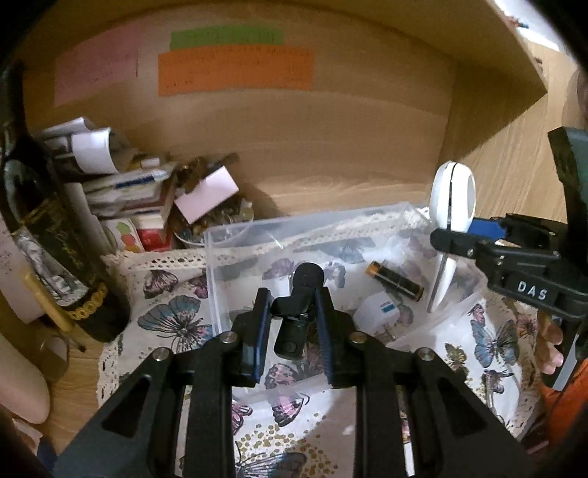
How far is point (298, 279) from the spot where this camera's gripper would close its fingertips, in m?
0.01

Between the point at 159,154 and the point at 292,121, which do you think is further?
the point at 292,121

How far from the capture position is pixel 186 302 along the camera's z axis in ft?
0.68

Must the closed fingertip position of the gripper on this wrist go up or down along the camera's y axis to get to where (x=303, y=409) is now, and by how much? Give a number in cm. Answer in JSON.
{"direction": "down", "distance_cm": 10.2}

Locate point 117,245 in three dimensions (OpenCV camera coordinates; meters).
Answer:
(-0.185, 0.009, 0.184)

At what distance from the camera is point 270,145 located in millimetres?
297

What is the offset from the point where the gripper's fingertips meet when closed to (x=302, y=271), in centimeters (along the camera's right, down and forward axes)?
(0.5, -1.4, 0.5)

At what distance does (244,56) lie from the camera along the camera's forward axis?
0.21 metres

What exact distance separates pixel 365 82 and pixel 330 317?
13.21 inches

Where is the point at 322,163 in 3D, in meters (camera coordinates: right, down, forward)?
(0.044, -0.116, 0.339)

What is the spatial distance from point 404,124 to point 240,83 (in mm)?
283

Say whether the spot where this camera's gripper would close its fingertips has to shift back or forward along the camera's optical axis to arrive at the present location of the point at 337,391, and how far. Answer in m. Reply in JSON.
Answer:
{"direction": "forward", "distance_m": 0.025}

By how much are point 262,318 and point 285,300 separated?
0.099 ft

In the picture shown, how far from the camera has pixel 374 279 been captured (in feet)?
0.85

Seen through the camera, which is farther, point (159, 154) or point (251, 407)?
point (159, 154)

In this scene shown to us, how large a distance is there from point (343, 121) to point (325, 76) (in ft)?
0.25

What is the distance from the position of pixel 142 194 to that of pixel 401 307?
29.0 cm

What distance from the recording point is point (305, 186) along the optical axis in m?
0.35

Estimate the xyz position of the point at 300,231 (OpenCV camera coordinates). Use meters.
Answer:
(0.008, -0.007, 0.275)

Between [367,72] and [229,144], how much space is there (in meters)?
0.23

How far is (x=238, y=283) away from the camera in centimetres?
24.3

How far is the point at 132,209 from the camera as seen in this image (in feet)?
0.56

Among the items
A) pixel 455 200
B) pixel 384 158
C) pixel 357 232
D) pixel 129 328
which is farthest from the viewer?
pixel 384 158

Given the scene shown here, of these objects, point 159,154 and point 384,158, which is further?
point 384,158

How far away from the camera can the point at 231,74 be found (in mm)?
218

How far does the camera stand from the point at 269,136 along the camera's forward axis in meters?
0.29

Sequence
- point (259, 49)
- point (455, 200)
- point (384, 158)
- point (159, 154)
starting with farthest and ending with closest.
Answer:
1. point (384, 158)
2. point (159, 154)
3. point (259, 49)
4. point (455, 200)
